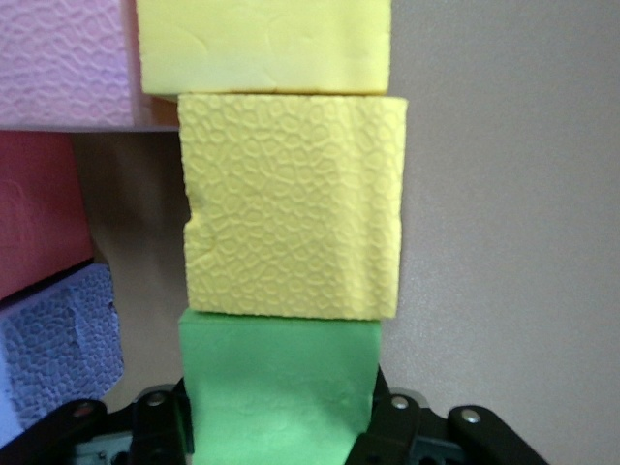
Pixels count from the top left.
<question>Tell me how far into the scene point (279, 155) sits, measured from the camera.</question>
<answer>I'd say 97 mm.</answer>
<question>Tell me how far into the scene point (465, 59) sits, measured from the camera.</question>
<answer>I'd say 143 mm.</answer>
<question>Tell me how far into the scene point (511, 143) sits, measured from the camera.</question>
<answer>I'd say 150 mm.</answer>
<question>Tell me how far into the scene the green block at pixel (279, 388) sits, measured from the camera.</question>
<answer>I'd say 119 mm.</answer>
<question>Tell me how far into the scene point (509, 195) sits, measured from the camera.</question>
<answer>I'd say 154 mm.</answer>
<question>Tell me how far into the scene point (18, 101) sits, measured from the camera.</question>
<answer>I'd say 96 mm.</answer>
